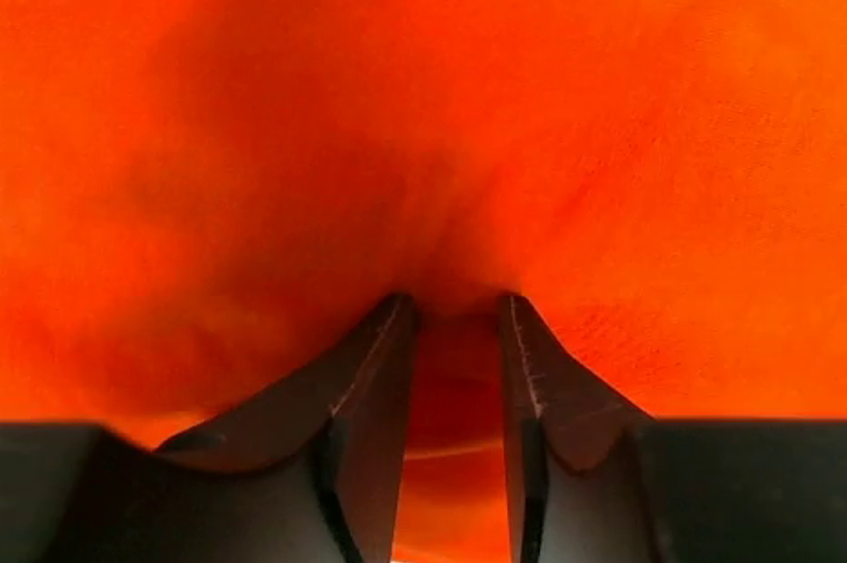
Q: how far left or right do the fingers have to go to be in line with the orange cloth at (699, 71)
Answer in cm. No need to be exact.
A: right: 5 centimetres
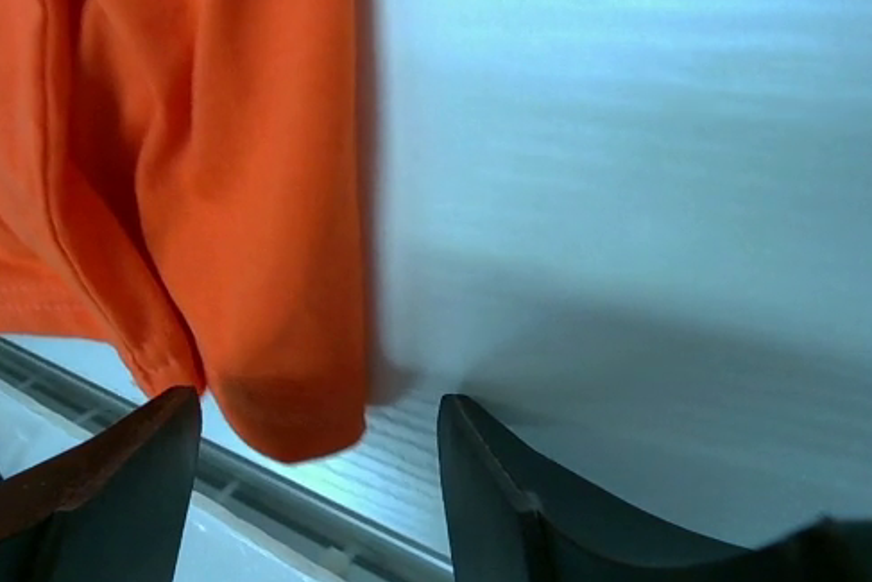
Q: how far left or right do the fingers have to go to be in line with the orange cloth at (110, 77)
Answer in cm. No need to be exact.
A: left: 5 centimetres
